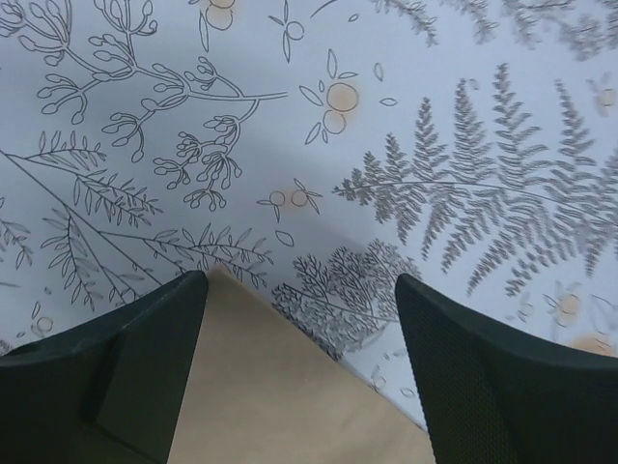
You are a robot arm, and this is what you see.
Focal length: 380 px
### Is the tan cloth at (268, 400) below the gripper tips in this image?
yes

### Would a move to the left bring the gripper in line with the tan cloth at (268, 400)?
yes

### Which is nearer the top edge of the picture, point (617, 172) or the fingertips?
point (617, 172)

